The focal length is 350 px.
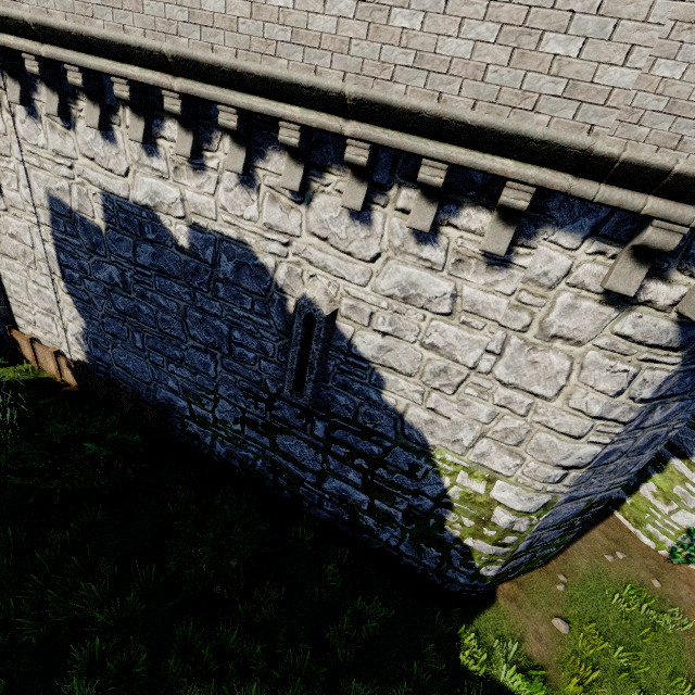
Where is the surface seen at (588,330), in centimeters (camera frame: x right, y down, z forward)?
(315, -22, 455)

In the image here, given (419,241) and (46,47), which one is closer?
(419,241)

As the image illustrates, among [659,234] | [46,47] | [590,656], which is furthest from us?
[590,656]

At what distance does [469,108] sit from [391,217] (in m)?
1.58

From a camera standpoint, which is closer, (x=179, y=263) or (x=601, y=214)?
(x=601, y=214)

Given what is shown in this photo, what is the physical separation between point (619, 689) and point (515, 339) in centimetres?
783

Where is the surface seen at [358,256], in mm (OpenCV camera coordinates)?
(176, -1396, 5352)

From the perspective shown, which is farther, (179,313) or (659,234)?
(179,313)

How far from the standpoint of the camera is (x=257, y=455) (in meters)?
8.50

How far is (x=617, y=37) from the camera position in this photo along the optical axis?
3.05 metres

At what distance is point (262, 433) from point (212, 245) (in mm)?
4258

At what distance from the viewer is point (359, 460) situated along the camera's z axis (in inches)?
284

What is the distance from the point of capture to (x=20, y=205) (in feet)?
26.2

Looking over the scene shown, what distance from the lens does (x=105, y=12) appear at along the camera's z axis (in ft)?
15.6

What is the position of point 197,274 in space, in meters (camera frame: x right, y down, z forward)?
(-2.94, -1.43, 6.80)

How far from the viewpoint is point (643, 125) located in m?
3.22

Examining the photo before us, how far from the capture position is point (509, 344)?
5020 millimetres

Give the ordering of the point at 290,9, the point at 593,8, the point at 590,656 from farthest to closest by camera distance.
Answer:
the point at 590,656 → the point at 290,9 → the point at 593,8

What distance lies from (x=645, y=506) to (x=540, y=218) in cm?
1047

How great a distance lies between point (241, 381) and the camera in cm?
761

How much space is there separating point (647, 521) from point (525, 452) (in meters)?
7.90

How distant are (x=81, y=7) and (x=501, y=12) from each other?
5653 mm

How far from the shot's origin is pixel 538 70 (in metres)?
3.33
